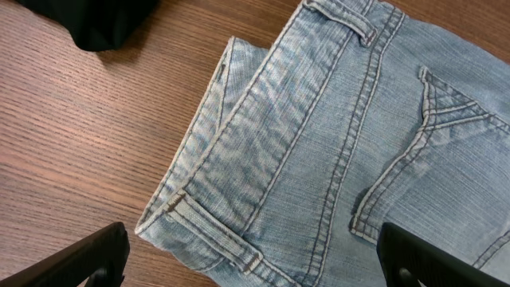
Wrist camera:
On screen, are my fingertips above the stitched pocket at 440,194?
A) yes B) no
B)
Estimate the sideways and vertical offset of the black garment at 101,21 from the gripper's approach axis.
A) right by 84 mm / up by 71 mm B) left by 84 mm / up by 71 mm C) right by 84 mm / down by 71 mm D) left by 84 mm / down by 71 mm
B)
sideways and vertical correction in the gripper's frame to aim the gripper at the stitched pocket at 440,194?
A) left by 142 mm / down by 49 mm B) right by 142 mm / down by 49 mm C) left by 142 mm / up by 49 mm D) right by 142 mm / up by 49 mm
B)
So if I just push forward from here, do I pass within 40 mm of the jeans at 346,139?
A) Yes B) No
B)
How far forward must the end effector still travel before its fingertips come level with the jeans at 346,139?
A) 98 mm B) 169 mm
A)
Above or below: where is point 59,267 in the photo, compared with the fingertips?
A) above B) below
B)
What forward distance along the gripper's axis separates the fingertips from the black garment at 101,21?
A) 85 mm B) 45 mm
A)
